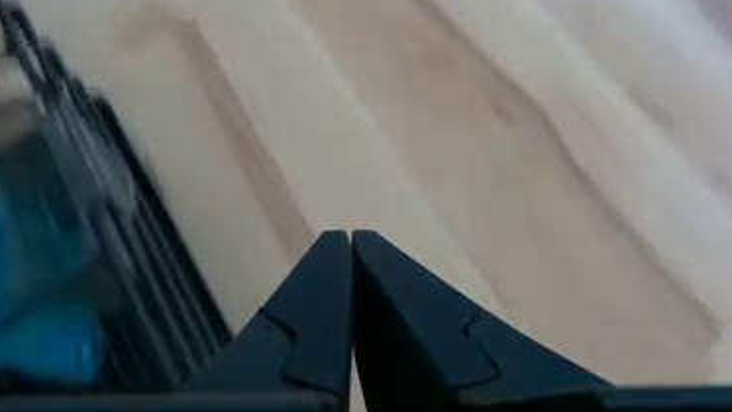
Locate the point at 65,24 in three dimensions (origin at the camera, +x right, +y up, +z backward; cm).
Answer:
(-14.1, 8.5, -28.3)

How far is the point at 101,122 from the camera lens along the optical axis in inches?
10.27

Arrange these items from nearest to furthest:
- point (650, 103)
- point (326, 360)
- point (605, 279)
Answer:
point (326, 360) → point (605, 279) → point (650, 103)

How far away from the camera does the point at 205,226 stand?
0.244 meters

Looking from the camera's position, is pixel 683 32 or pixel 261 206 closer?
pixel 261 206

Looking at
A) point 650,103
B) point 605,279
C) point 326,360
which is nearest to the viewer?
point 326,360

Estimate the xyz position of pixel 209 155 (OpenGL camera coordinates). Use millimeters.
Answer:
(-64, 20, -255)

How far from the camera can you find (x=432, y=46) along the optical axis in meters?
0.270

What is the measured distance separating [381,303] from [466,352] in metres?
0.017

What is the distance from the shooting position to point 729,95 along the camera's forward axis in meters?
0.258

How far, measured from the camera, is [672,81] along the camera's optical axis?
10.27 inches

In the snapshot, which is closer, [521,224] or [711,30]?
[521,224]

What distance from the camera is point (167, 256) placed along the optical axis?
241 millimetres

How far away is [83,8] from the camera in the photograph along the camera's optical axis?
0.286 m

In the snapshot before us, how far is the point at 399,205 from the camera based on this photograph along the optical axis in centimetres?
24.6

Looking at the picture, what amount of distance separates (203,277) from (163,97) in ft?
0.272

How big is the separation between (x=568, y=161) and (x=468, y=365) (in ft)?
0.653

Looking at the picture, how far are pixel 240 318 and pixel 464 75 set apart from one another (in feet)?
0.431

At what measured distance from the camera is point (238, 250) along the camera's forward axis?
9.49 inches

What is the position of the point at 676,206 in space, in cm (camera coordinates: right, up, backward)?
(11.1, 0.0, -24.4)

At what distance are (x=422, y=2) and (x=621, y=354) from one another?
159mm

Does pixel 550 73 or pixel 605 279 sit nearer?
pixel 605 279

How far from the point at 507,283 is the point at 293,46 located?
13.1 cm
